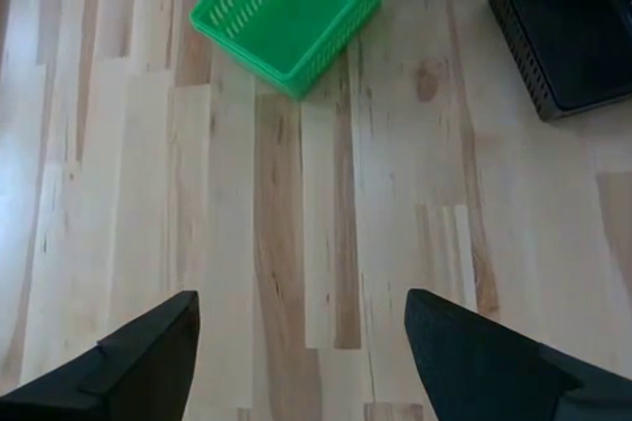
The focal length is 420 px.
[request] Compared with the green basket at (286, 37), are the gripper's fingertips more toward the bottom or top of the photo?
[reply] The gripper's fingertips are closer to the bottom edge than the green basket at (286, 37).
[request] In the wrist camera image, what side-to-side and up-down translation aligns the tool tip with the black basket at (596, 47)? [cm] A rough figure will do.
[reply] Correction is 25 centimetres to the right and 9 centimetres up.
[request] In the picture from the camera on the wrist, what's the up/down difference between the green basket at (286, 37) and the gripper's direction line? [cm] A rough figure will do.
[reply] Estimate: 10 centimetres up.
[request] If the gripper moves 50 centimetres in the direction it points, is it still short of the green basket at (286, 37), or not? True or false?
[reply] False.
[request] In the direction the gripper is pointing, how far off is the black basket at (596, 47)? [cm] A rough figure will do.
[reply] 27 centimetres or so.
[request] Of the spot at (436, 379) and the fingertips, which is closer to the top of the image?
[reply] The fingertips are nearer the top of the image than the spot at (436, 379).
